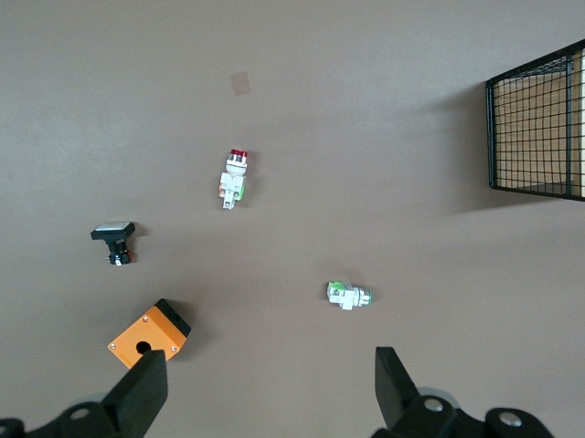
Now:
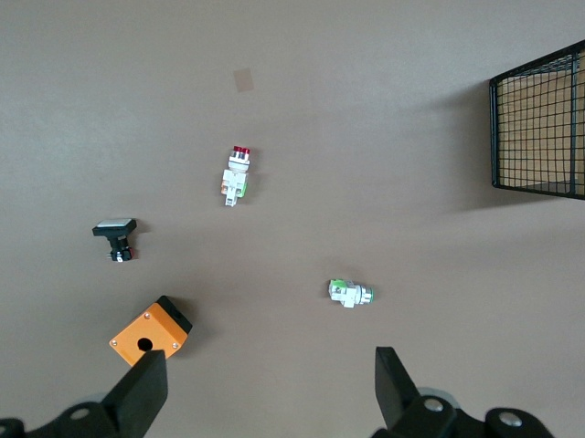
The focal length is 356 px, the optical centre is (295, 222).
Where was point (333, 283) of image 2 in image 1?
[331, 285]
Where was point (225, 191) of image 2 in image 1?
[222, 194]
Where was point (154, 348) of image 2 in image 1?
[154, 349]
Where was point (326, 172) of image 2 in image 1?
[324, 174]
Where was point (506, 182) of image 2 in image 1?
[503, 184]
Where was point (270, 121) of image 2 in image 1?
[267, 124]
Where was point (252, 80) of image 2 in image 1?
[249, 84]
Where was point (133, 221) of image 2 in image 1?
[132, 224]
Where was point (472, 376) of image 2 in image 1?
[471, 377]
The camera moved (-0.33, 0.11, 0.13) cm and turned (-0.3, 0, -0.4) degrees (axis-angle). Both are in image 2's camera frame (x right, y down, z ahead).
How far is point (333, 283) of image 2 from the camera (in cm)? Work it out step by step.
Match in image 1: (331, 285)
Lens distortion: small
Corrected for the turn = (331, 285) rotated by (0.3, 0, 0.4) degrees = (331, 283)
Parallax in x = 331 - 333 = -2 px, too small to triangulate
Depth by eye ~ 52.7 cm
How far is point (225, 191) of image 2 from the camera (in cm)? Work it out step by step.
Match in image 1: (222, 194)
Lens distortion: small
Corrected for the turn = (222, 194) rotated by (0.3, 0, 0.4) degrees = (222, 192)
Parallax in x = 222 - 225 = -3 px, too small to triangulate
Depth by eye ~ 48.9 cm
